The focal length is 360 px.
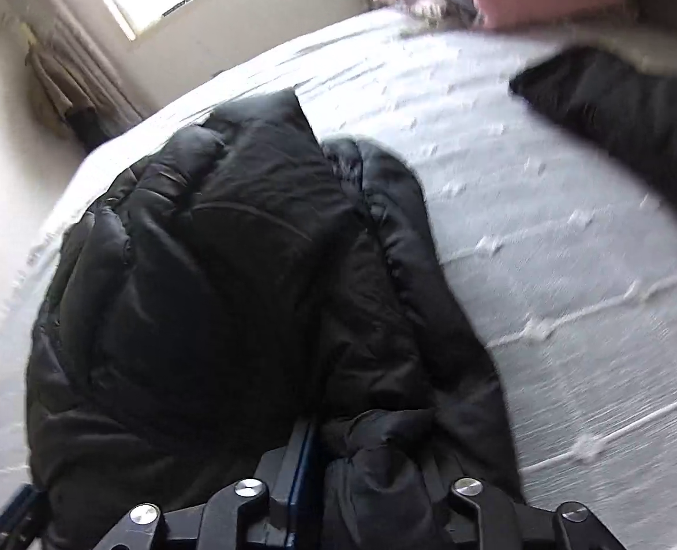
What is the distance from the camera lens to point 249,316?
5.34 inches

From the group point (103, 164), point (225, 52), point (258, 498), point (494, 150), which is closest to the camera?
point (258, 498)

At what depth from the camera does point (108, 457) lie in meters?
0.123

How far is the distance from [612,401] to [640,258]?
107 mm

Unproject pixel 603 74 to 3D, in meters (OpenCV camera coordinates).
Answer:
(0.228, -0.195, 0.220)

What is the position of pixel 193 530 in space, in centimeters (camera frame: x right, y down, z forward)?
(-3.3, 5.4, 5.9)

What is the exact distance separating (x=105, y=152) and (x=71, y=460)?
4.357ft

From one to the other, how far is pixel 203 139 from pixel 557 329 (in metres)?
0.221

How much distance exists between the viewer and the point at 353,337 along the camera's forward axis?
0.411 ft

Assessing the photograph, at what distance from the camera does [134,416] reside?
0.133 meters

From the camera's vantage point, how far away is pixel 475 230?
0.240 meters

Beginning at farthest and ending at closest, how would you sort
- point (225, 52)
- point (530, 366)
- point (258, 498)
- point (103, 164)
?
point (225, 52) > point (103, 164) > point (530, 366) > point (258, 498)

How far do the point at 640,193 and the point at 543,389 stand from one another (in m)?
0.196

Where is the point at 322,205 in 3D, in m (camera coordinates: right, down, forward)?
(-0.007, -0.030, 0.152)

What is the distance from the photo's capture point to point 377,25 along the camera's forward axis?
822 millimetres

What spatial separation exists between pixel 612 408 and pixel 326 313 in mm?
152

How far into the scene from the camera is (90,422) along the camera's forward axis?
0.129 metres

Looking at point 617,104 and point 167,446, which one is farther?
point 617,104

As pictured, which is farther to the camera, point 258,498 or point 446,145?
point 446,145

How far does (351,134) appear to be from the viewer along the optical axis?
397mm

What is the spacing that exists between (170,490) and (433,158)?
1.043 feet

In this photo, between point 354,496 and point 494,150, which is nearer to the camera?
point 354,496

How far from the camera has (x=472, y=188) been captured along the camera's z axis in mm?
270
